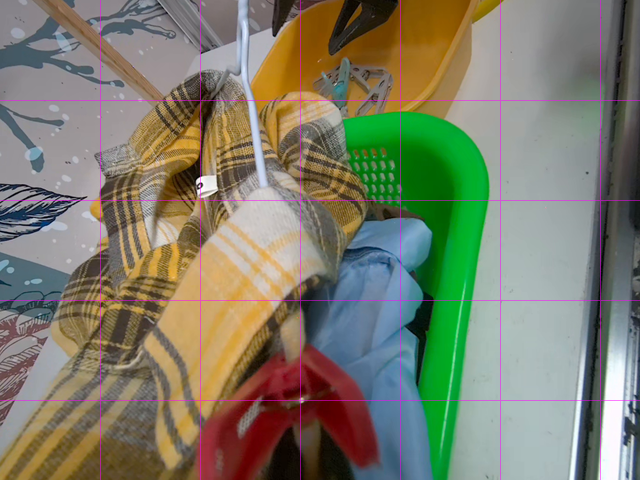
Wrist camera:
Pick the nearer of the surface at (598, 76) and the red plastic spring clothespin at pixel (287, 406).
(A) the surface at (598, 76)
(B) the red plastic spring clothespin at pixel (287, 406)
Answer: B
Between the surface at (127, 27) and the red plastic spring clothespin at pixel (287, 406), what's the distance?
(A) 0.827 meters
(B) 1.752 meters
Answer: A
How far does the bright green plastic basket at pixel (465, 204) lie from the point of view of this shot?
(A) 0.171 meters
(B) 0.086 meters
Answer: A
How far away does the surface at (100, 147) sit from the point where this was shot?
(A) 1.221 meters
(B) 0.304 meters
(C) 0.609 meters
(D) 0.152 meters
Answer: C
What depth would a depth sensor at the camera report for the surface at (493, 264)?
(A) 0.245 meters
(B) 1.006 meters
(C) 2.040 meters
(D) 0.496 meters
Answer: A
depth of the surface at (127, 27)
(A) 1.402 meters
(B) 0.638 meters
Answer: B
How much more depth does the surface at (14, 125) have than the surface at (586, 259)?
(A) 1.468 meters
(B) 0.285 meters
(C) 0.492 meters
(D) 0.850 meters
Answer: B
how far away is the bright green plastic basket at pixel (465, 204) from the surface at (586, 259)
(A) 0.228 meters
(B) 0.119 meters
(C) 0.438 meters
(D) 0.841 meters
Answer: B
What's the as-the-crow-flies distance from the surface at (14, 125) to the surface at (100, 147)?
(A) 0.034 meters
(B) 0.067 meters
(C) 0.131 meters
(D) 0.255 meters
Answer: C
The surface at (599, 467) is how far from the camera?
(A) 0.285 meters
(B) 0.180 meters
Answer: B
